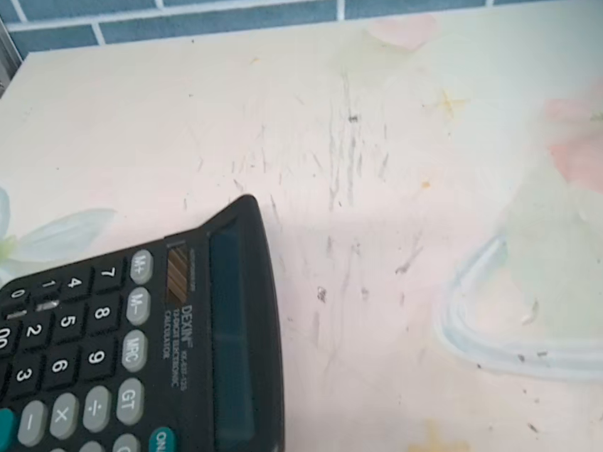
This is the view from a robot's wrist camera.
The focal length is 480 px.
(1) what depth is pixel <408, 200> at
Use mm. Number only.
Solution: 271
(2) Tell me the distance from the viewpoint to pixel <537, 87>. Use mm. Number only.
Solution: 330
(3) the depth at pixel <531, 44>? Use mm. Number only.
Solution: 365
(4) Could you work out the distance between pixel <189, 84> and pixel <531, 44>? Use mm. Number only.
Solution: 247
